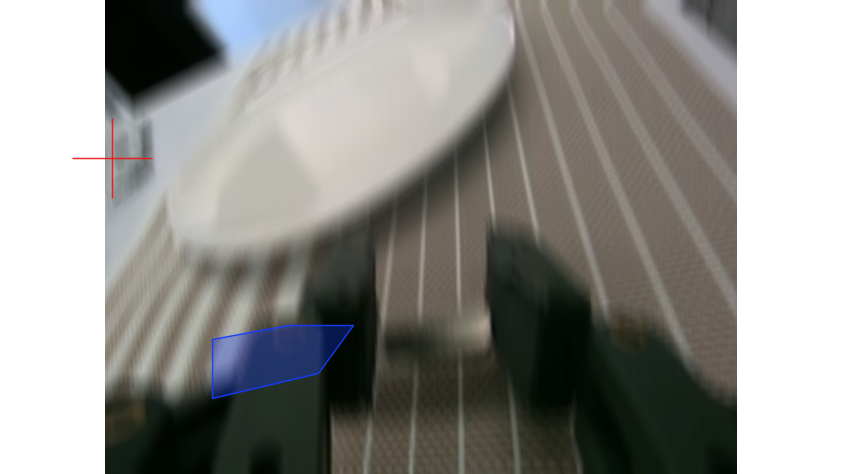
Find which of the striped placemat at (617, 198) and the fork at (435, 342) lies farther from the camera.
the striped placemat
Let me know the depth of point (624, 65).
approximately 17.4 cm
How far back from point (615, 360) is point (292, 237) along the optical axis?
approximately 9.4 cm
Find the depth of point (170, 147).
approximately 34.8 cm
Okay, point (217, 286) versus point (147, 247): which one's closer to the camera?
point (217, 286)
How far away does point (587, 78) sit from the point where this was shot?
approximately 17.8 cm
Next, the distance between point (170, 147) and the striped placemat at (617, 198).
approximately 35.2 cm
